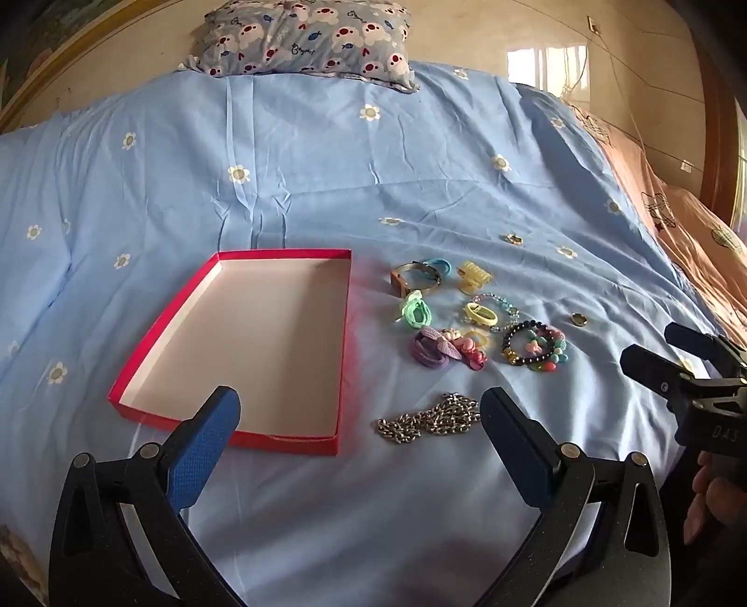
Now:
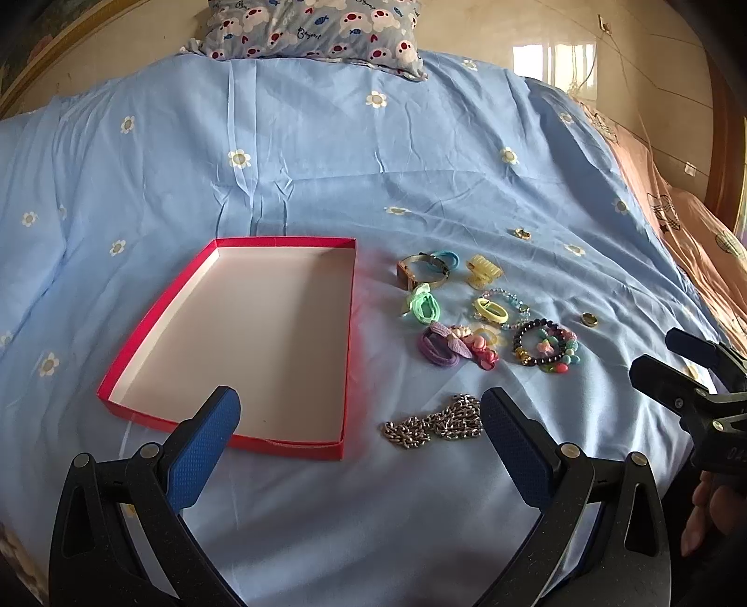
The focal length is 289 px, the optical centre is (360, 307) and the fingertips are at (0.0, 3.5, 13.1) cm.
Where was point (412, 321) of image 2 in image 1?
[404, 326]
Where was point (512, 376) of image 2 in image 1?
[500, 375]
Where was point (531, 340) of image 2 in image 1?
[519, 340]
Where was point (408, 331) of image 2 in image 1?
[400, 335]
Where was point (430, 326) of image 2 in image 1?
[421, 330]
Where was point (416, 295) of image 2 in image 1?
[408, 301]
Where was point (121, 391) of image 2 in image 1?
[130, 395]
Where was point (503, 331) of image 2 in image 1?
[492, 333]
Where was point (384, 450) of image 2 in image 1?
[377, 445]
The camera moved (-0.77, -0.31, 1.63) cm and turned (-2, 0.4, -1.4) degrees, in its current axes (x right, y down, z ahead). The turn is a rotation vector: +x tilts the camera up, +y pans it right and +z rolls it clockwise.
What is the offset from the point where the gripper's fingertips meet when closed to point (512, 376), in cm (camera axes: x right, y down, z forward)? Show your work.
In image 1: (500, 375)
Lens distortion: too large to triangulate
Estimated depth ~ 21.2 cm
Right of the camera ~ 12.7 cm
Down from the camera ~ 5.7 cm
Offset = (right, down, depth) - fingertips = (12.7, 5.7, 21.2) - (0.0, 3.5, 13.1) = (12.7, 2.2, 8.1) cm
Between the fingers? no
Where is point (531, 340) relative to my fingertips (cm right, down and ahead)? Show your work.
In image 1: (519, 340)
Lens distortion: too large to triangulate
Estimated depth ~ 24.8 cm
Right of the camera ~ 16.9 cm
Down from the camera ~ 3.2 cm
Offset = (right, down, depth) - fingertips = (16.9, 3.2, 24.8) - (0.0, 3.5, 13.1) = (16.9, -0.3, 11.7) cm
Between the fingers? no
